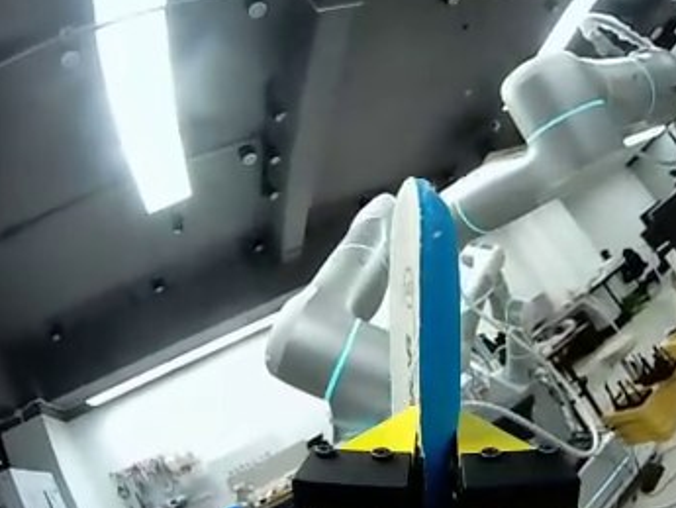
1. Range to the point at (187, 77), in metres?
2.61 metres.
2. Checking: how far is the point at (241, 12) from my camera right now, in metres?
2.37 metres.
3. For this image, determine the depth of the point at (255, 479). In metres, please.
3.98 metres.
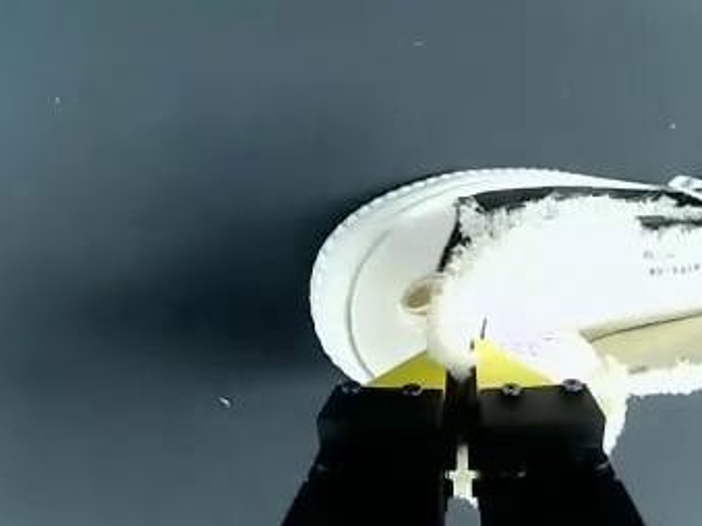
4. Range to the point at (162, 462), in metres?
0.21 metres.
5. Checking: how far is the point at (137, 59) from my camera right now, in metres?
0.19 metres.
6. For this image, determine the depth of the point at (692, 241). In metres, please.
0.15 metres.
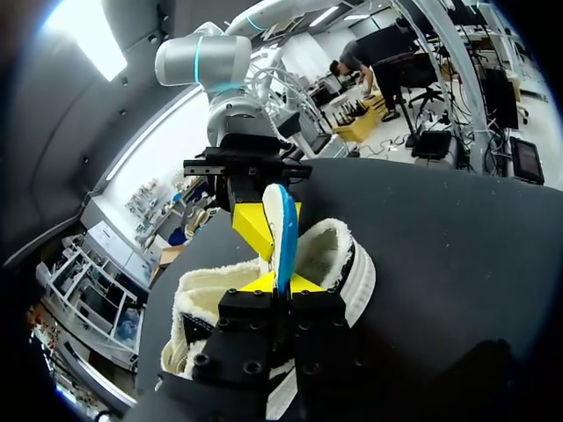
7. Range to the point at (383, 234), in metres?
0.16 metres.
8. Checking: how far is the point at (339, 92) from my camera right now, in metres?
4.93 metres.
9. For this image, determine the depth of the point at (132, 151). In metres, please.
3.27 metres.
